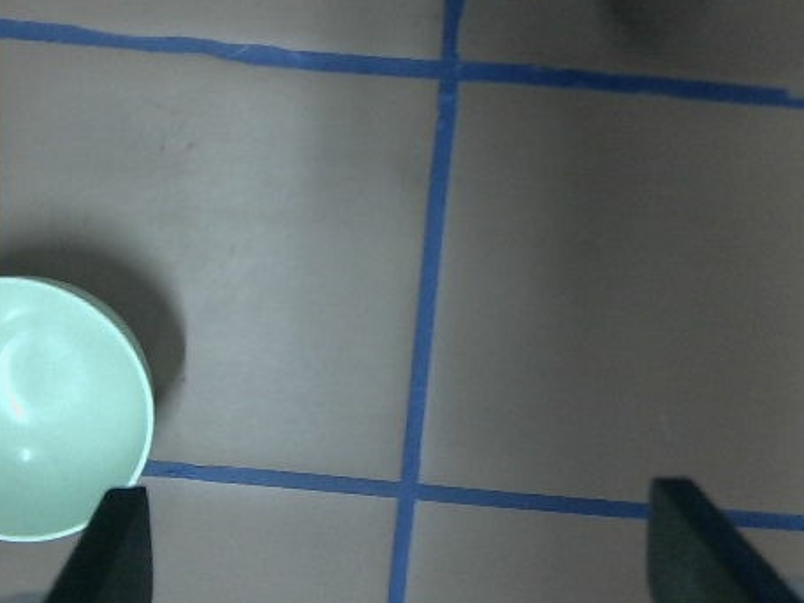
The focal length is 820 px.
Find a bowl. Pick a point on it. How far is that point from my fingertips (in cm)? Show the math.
Where the fingertips would meet: pixel (393, 501), depth ~ 16.0 cm
Bowl: pixel (14, 394), depth ~ 44.7 cm
Forward = object depth - fingertip depth = 44.7 - 16.0 = 28.7 cm
Right of the fingertips ~ -18.5 cm
Down from the fingertips ~ 4.4 cm
Total distance = sqrt(forward**2 + right**2 + down**2) = sqrt(28.7**2 + (-18.5)**2 + 4.4**2) = 34.4 cm
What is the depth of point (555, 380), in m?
0.453
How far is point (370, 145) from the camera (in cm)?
43.3
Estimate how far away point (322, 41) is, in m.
0.425
